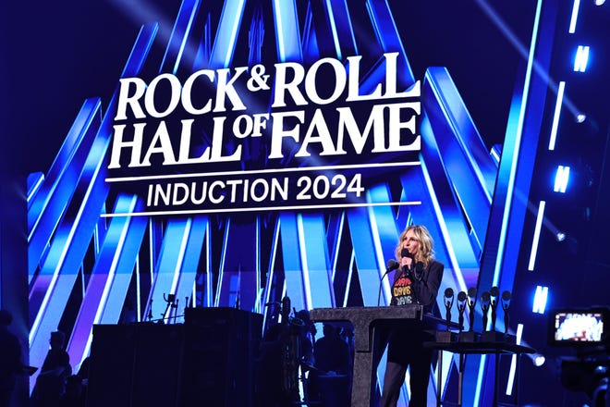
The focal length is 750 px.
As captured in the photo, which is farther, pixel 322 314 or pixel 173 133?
pixel 173 133

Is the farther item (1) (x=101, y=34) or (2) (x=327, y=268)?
(1) (x=101, y=34)

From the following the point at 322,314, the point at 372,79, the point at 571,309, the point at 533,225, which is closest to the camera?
the point at 571,309

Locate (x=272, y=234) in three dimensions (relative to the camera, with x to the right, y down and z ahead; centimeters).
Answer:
(-30, 29, 688)

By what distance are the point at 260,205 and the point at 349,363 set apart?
1693 mm

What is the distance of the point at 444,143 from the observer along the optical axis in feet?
21.4

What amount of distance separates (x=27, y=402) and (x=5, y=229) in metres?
1.72

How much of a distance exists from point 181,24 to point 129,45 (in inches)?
23.4

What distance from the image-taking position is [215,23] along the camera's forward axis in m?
7.67

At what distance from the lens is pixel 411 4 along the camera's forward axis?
277 inches

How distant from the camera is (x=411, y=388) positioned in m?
3.51

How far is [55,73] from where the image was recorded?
8.02 meters

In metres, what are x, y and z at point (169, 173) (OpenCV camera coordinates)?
(-1.33, -0.30, 7.33)

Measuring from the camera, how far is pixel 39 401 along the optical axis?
21.6ft

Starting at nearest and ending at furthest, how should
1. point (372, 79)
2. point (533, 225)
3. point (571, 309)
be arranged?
point (571, 309), point (533, 225), point (372, 79)

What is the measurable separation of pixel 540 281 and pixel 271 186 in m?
2.58

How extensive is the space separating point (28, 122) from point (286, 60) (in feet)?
9.46

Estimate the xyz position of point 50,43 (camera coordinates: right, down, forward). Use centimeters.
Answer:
(-278, -175, 814)

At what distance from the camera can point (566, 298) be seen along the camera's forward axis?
5648mm

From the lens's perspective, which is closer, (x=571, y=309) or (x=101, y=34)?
(x=571, y=309)

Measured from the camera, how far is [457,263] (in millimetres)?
6184

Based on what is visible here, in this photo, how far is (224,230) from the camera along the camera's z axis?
7.03m

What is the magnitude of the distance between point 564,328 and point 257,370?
4.06 meters
